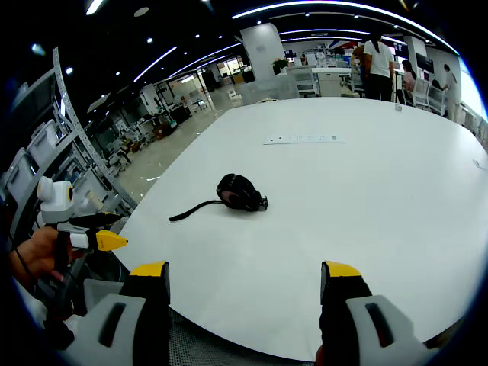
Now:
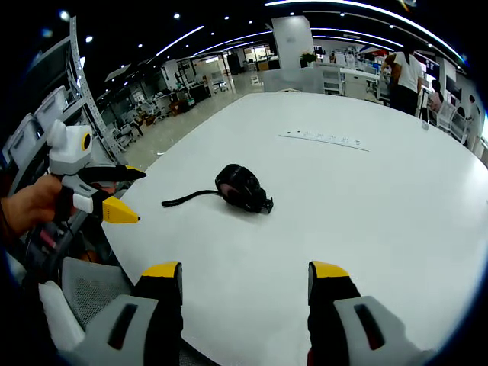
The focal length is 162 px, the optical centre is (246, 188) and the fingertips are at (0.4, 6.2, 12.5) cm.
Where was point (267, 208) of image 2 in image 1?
[264, 206]
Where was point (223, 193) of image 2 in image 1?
[224, 200]
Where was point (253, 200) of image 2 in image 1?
[251, 202]
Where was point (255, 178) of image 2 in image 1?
[250, 182]
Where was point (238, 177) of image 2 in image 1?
[235, 183]
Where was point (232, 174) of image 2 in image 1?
[230, 182]
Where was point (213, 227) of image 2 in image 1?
[221, 230]
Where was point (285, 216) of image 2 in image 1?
[281, 213]
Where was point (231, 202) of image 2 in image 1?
[232, 206]
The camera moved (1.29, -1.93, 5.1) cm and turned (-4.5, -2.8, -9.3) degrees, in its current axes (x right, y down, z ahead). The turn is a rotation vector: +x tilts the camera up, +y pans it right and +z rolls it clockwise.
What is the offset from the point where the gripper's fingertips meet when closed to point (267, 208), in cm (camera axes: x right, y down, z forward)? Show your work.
Match in image 1: (264, 206)
Lens distortion: too large to triangulate
Estimated depth: about 29.8 cm
Right of the camera = (x - centre x) * depth / focal length = (267 - 246) * 29.8 / 162 = 3.9 cm
Down from the camera = (y - centre y) * depth / focal length = (208 - 188) * 29.8 / 162 = 3.7 cm
Offset = (right, down, depth) - fingertips = (3.9, 3.7, 29.8) - (0.4, 6.2, 12.5) = (3.5, -2.5, 17.3) cm
Would the fingertips close on that exact spot? no
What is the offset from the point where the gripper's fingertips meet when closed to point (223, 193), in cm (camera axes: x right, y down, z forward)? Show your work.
Match in image 1: (224, 200)
Lens distortion: small
Without the rotation = (224, 200) rotated by (4.5, 2.8, 9.3) degrees = (231, 184)
Parallax in y = 184 - 193 = -9 px, too small to triangulate
Estimated depth: about 31.9 cm
Right of the camera: about -4.7 cm
Down from the camera: about 0.9 cm
Offset = (right, down, depth) - fingertips = (-4.7, 0.9, 31.9) - (0.4, 6.2, 12.5) = (-5.1, -5.3, 19.4) cm
Would the fingertips close on that exact spot? no
